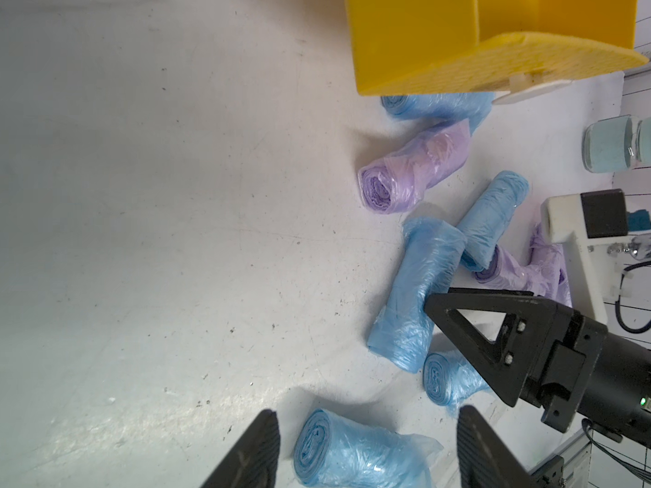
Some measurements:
1. Checking: how far is pixel (449, 23) from my camera right now? Give it in inches.
It's about 3.5 inches away.
2. Checking: how far is pixel (143, 244) from my camera right now? Give it in inches.
It's about 6.2 inches away.
3. Checking: how far is pixel (154, 73) from my camera right now? Give it in inches.
It's about 6.1 inches away.
4. Checking: how far is pixel (409, 7) from my camera right now? Give it in inches.
It's about 3.9 inches away.
5. Checking: how far is pixel (136, 400) from my camera right now? Give it in inches.
It's about 6.3 inches away.
6. Checking: how far is pixel (229, 123) from my camera right now? Give it in inches.
It's about 6.8 inches away.
7. Estimate the distance that separates pixel (449, 23) and pixel (143, 244). Give it in inches.
About 6.0 inches apart.
8. Calculate the distance from pixel (409, 7) to pixel (154, 457). Give it in inches.
They're about 8.5 inches apart.
